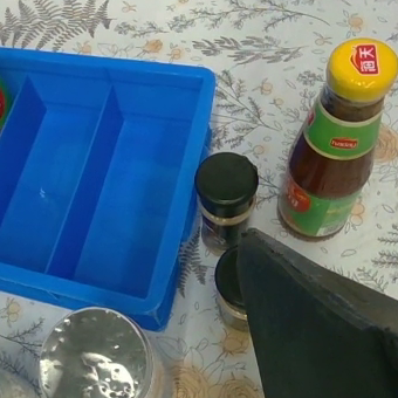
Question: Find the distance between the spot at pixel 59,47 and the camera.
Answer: ~21.0 inches

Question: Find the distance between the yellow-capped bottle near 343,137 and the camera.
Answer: ~11.8 inches

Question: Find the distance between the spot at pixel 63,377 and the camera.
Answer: ~9.7 inches

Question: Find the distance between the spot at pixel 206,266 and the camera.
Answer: ~16.7 inches

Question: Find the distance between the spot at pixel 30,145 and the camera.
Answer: ~18.5 inches

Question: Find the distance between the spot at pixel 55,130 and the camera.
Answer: ~19.0 inches

